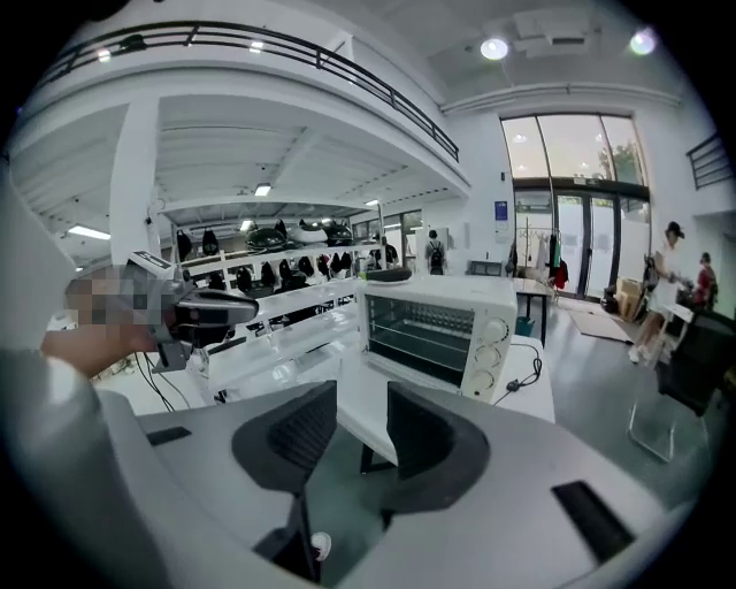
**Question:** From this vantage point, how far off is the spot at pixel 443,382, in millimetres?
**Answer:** 411

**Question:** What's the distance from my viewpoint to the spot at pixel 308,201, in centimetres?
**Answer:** 124.7

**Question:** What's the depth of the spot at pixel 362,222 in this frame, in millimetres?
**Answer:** 5070

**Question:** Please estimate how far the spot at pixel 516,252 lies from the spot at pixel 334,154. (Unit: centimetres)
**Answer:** 404.7

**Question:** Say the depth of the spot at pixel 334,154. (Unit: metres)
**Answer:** 2.055

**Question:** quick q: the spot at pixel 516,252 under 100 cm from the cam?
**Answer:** No.

